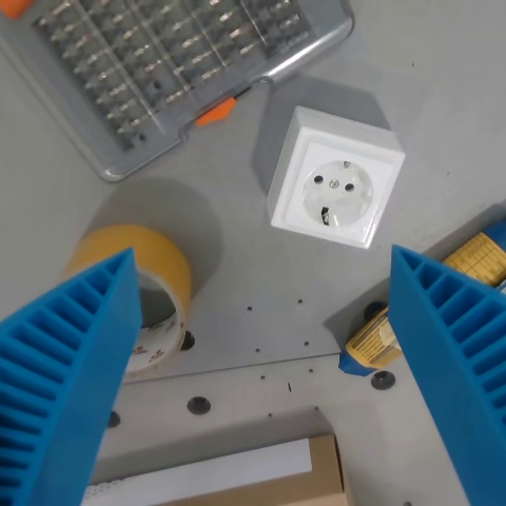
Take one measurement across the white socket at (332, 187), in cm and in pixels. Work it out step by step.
True size ≈ 7.2 cm
Edges: (319, 237), (351, 120)
Size in the image = sqrt((351 - 319)^2 + (237 - 120)^2) = 121 px
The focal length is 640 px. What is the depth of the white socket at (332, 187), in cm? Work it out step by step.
Depth = focal length * true size / size in the image = 640 * 7.2 / 121 = 38.1 cm
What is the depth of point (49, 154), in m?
0.394
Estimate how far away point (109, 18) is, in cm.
34.7
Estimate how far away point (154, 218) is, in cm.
41.6
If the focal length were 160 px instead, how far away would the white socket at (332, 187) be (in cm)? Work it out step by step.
Depth = focal length * true size / size in the image = 160 * 7.2 / 121 = 9.5 cm
